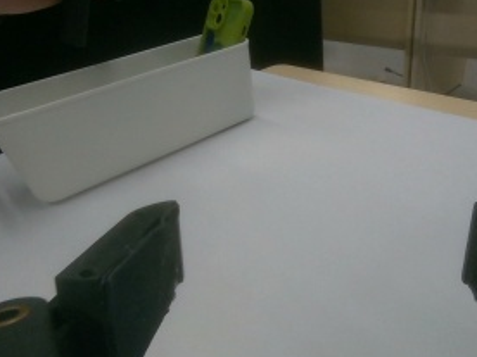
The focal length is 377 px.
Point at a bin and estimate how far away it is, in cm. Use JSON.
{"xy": [123, 120], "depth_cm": 37.1}
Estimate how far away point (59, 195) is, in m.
0.363
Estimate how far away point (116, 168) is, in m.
0.388
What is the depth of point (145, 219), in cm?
8.3
